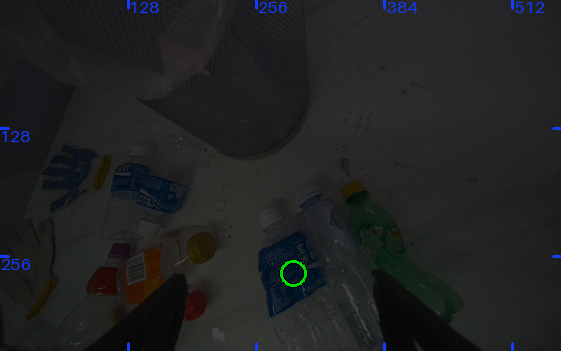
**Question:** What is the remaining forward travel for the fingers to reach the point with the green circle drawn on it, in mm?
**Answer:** 94 millimeters

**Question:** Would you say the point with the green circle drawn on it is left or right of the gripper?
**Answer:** right

